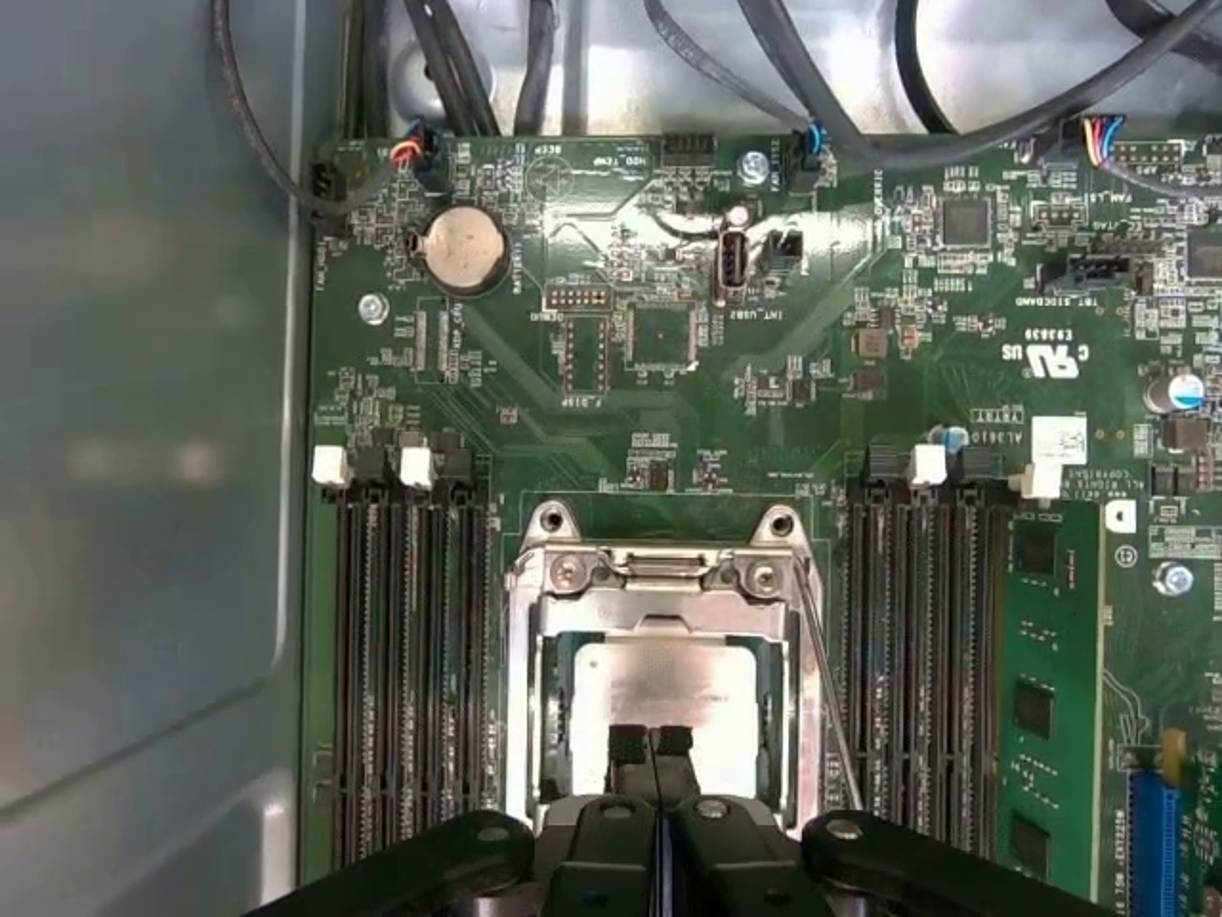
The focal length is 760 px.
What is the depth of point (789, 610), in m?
0.180
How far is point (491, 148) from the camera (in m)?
0.190
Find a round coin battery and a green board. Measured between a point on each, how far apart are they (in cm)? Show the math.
Round coin battery: at (459, 249), depth ≈ 18.4 cm
Green board: at (631, 344), depth ≈ 18.7 cm
Offset across the image ≈ 4.8 cm
Depth offset = 18.7 - 18.4 = 0.3 cm
Distance = sqrt(offset across the image^2 + depth offset^2) = sqrt(4.8^2 + 0.3^2) = 4.8 cm
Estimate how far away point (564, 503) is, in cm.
18.7
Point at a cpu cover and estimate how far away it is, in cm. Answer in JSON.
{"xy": [659, 608], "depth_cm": 17.8}
